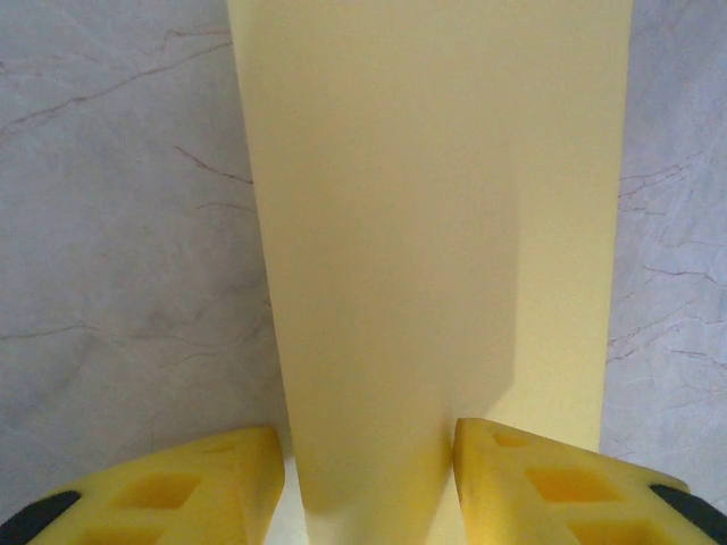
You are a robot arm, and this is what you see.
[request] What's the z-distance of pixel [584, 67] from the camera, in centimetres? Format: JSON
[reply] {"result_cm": 9.7}
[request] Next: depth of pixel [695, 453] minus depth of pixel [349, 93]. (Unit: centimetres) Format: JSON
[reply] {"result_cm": 7.4}
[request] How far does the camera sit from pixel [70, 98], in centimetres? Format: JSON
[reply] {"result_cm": 6.6}
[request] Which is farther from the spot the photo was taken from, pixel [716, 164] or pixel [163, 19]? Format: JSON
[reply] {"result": "pixel [716, 164]"}
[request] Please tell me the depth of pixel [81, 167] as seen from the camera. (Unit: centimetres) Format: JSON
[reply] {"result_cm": 6.9}
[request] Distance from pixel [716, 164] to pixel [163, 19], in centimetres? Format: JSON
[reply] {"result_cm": 13.9}
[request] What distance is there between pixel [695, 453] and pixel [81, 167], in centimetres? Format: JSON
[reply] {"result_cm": 19.7}
